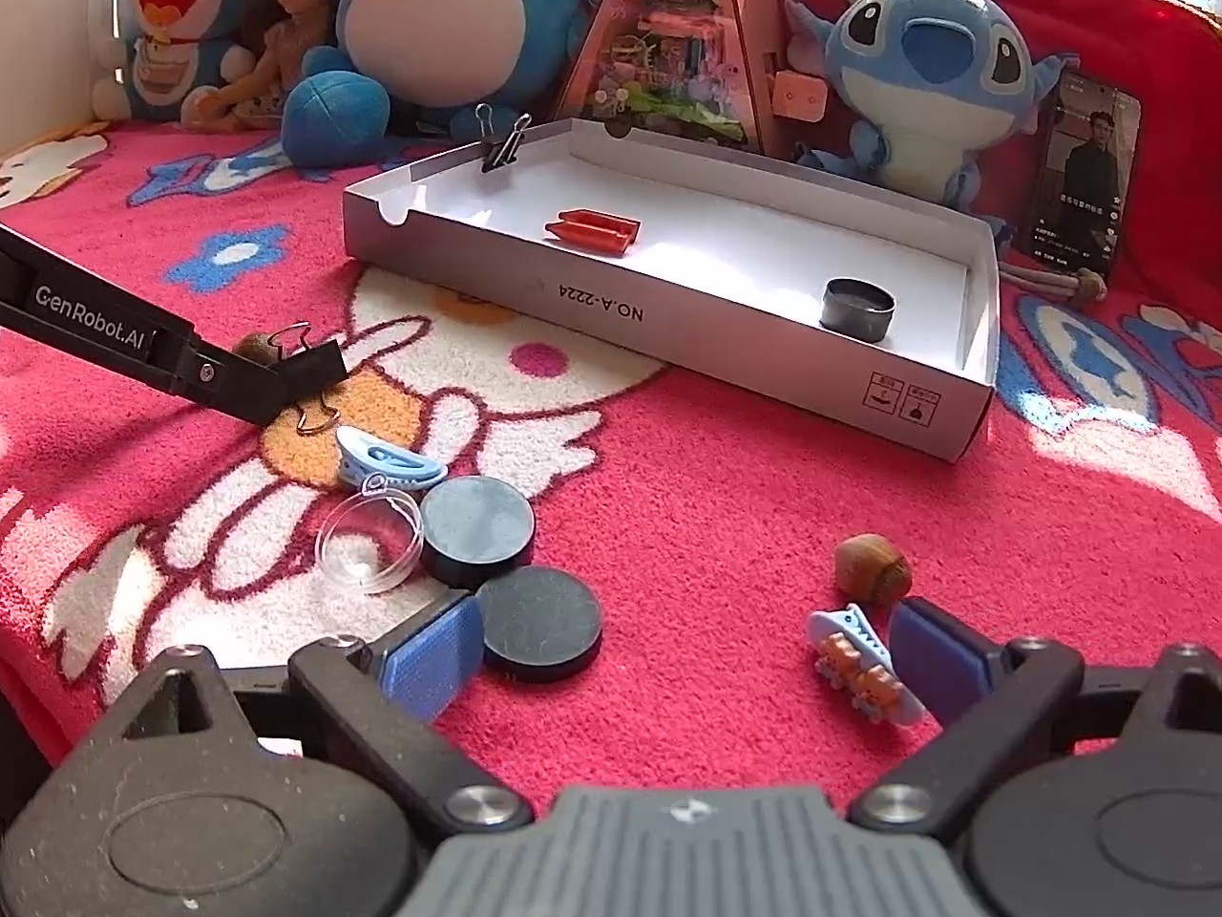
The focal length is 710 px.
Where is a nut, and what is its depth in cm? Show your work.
Location: (874, 566)
Endpoints: (871, 534), (875, 612)
Size in the image = √((875 - 871)² + (612 - 534)²) = 78 px
Actual size ≈ 2.2 cm
Depth = focal length × actual size / size in the image = 710 × 2.2 / 78 = 20.0 cm
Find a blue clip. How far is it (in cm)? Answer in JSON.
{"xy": [388, 461], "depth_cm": 19.6}
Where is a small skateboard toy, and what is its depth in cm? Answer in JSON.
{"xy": [860, 662], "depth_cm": 16.2}
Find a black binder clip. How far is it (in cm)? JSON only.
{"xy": [316, 371], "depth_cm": 22.2}
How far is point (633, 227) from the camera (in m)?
0.360
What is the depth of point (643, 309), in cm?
26.8
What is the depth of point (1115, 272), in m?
0.475
